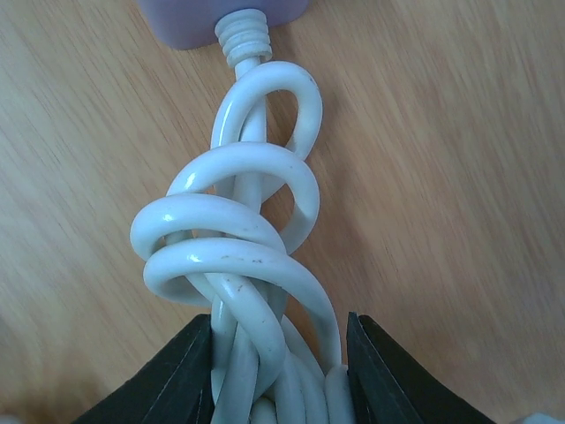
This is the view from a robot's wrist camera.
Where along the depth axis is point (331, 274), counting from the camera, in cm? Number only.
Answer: 11.7
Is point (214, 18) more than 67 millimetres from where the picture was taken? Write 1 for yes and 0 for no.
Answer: 1
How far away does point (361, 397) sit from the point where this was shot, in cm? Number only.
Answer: 7.6
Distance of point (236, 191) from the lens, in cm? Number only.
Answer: 9.0
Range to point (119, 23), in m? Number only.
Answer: 0.099
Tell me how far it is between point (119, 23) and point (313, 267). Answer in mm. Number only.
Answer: 94
